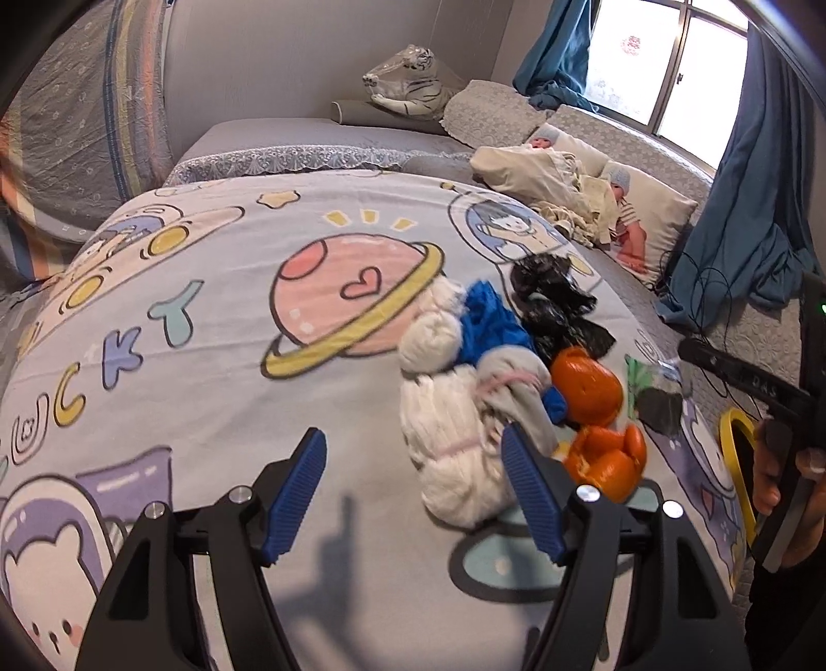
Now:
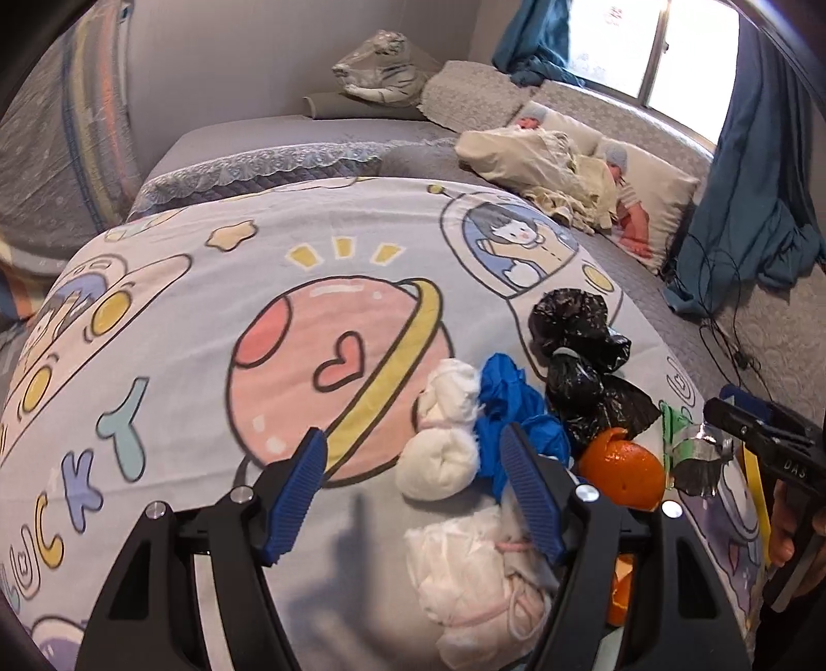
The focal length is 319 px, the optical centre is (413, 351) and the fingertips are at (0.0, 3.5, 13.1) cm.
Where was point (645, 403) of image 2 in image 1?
[604, 336]
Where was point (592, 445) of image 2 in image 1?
[556, 359]
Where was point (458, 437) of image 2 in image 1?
[447, 318]
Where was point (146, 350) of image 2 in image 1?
[201, 265]
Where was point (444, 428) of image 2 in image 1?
[436, 312]
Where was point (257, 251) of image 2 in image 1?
[299, 211]
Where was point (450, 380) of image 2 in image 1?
[443, 285]
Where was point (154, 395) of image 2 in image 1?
[207, 292]
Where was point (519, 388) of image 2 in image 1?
[495, 300]
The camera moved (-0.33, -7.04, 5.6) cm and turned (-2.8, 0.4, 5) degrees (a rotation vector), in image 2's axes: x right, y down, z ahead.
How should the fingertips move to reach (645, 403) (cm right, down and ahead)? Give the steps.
In image 1: (604, 336)
Lens distortion: too large to triangulate
Estimated depth ≈ 16.5 cm
Right of the camera ≈ 15.1 cm
Down from the camera ≈ 3.4 cm
From the fingertips = (right, down, depth) − fingertips = (15.1, 3.4, 16.5) − (0.0, 3.5, 13.1) = (15.1, -0.1, 3.4) cm
Is that point where the fingertips would close? no
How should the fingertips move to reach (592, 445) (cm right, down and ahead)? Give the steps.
In image 1: (556, 359)
Lens distortion: too large to triangulate
Estimated depth ≈ 16.3 cm
Right of the camera ≈ 10.7 cm
Down from the camera ≈ 5.7 cm
From the fingertips = (right, down, depth) − fingertips = (10.7, 5.7, 16.3) − (0.0, 3.5, 13.1) = (10.7, 2.2, 3.2) cm
Is that point where the fingertips would close? no
